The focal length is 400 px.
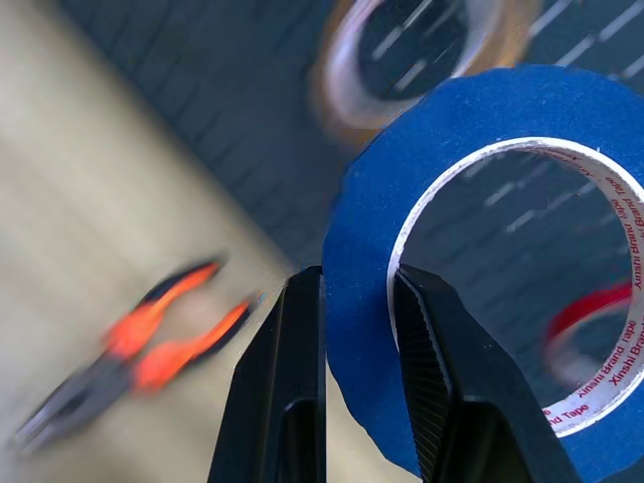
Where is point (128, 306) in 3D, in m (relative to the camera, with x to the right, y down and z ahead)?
(-0.117, 0.042, 0.243)

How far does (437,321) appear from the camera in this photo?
0.232 ft

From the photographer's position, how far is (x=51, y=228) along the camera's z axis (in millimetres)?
235

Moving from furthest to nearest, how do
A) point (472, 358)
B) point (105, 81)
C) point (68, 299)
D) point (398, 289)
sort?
point (105, 81) → point (68, 299) → point (398, 289) → point (472, 358)

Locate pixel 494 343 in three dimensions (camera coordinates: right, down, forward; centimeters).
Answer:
(3.0, 1.8, 6.7)

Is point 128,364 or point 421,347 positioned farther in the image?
point 128,364

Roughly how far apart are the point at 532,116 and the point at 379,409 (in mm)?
81

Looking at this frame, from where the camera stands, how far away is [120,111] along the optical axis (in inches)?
11.66

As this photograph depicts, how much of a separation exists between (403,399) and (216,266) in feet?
0.723

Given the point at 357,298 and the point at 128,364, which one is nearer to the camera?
the point at 357,298

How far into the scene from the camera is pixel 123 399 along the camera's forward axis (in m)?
0.227

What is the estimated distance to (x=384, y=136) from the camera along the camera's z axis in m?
0.095

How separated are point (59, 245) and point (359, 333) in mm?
214

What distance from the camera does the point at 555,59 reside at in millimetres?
195

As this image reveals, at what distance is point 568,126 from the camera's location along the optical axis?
98 mm

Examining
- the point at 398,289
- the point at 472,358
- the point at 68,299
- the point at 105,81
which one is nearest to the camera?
the point at 472,358

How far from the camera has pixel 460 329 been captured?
0.226ft

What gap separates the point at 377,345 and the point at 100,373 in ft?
0.640

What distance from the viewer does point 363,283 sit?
0.096m

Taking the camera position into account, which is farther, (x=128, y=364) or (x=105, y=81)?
(x=105, y=81)

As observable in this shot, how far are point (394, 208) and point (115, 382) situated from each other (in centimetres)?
20.9

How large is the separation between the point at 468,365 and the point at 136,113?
0.313 metres

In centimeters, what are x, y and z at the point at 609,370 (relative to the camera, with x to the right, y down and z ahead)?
(8.2, 3.7, 11.1)
